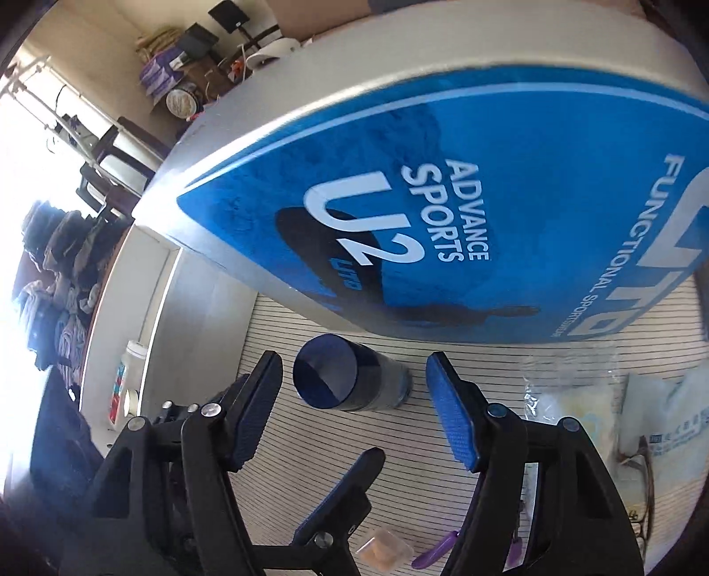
Input: How far is point (270,515) from me, looking through this camera?
Output: about 17.5cm
Input: How far is point (123,330) from me, looking through this camera?
Output: about 35.3cm
Input: How far is point (331,358) from me, looking through this camera?
Output: about 11.5cm
Input: How far is point (186,252) from me, looking through this camera?
Output: about 19.8cm
Input: How far is point (231,415) from me, looking through this camera?
Output: about 7.1cm
Input: How far is point (325,345) from me, looking through this camera?
Output: about 11.9cm
Input: Looking at this photo, what's the depth of point (168,307)?
Output: about 18.3cm
